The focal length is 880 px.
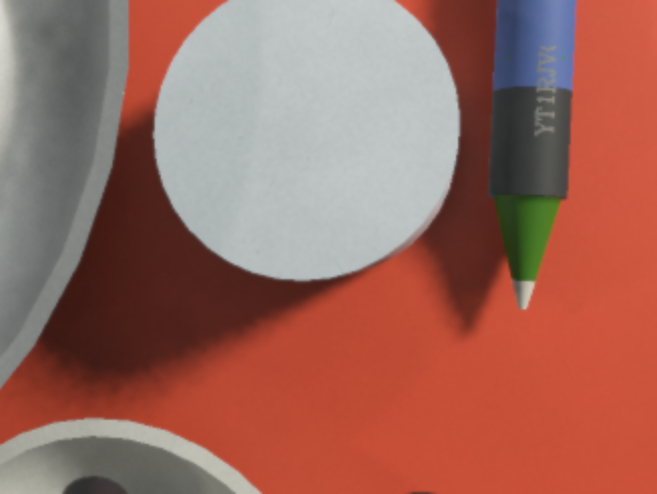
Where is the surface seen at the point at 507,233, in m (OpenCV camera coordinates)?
(0.029, -0.002, 0.153)

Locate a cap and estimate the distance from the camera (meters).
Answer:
(308,129), 0.136 meters

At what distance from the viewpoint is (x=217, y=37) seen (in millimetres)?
138

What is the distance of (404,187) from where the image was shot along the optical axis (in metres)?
0.13

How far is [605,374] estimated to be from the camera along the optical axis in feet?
0.52

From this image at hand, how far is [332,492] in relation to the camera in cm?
16.4

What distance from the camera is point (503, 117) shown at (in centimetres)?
15.1

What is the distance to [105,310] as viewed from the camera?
0.557 ft

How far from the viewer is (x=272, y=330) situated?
0.544 ft

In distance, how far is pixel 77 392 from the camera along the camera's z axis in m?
0.17
